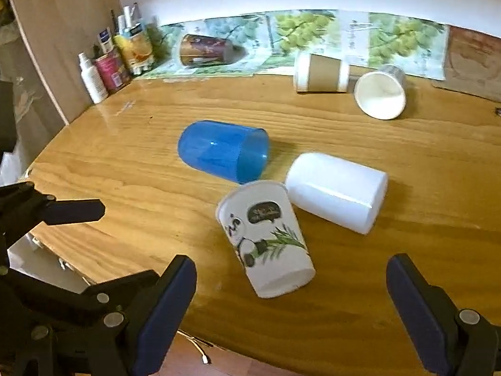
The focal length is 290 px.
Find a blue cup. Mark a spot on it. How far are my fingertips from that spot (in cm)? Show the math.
Where the fingertips would meet: pixel (295, 259), depth ≈ 12.9 cm
Blue cup: pixel (231, 152), depth ≈ 30.7 cm
Forward = object depth − fingertip depth = 30.7 − 12.9 = 17.8 cm
Right of the fingertips ≈ -6.7 cm
Down from the fingertips ≈ -6.6 cm
Straight-line distance = √(forward² + right² + down²) = √(17.8² + (-6.7)² + (-6.6)²) = 20.1 cm
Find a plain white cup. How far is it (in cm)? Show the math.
Position in the image: (344, 192)
Edge pixels: (323, 218), (346, 160)
Size in the image = √((346 − 323)² + (218 − 160)²) = 62 px
Real size ≈ 5.9 cm
Distance from the camera = focal length × real size ÷ size in the image = 290 × 5.9 ÷ 62 = 27.6 cm
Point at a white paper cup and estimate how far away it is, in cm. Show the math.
Position in the image: (258, 220)
Edge pixels: (236, 253), (297, 223)
Size in the image = √((297 − 236)² + (253 − 223)²) = 68 px
Real size ≈ 5.7 cm
Distance from the camera = focal length × real size ÷ size in the image = 290 × 5.7 ÷ 68 = 24.3 cm
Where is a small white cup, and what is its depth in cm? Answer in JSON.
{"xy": [381, 90], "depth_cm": 38.1}
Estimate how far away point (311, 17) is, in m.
0.511
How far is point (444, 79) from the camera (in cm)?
46.8
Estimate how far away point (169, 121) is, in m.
0.461
